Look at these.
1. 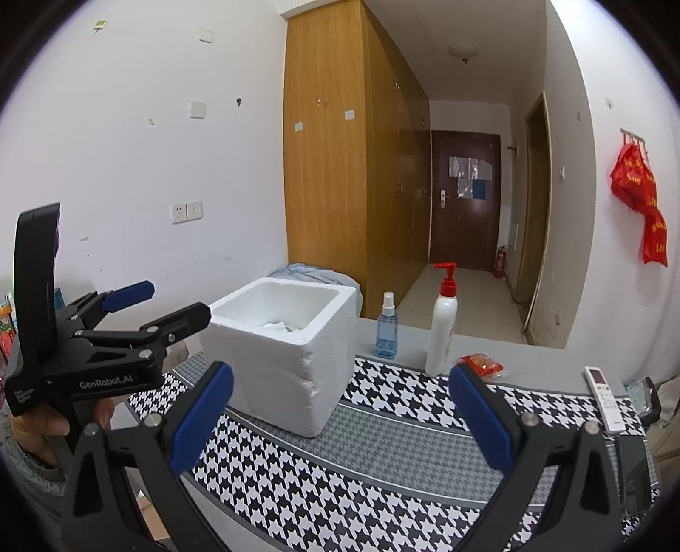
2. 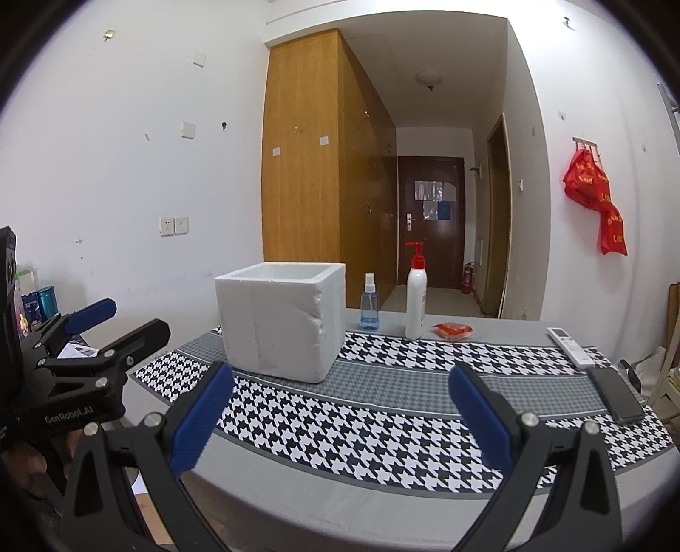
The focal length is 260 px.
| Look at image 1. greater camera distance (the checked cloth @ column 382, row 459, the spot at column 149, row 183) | The spot at column 149, row 183. |
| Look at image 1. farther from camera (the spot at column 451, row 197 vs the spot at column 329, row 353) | The spot at column 451, row 197. |
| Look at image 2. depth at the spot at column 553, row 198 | 99.3 centimetres. |
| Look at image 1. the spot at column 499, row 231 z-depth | 315.5 centimetres. |
